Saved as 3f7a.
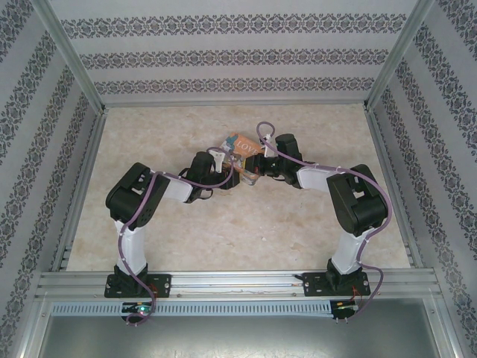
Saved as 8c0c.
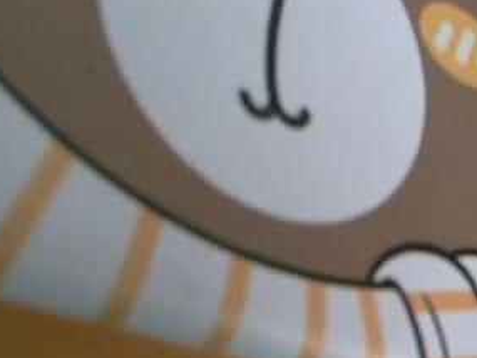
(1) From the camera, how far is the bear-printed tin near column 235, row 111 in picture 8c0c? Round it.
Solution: 5 cm
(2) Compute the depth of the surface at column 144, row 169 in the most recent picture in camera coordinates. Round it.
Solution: 4 cm
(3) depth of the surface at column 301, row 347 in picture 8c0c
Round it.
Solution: 4 cm
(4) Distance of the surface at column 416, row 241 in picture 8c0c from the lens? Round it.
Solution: 5 cm
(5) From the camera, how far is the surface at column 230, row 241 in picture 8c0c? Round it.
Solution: 4 cm
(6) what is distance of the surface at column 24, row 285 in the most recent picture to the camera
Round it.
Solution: 4 cm
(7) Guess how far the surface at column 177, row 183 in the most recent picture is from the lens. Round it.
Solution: 4 cm
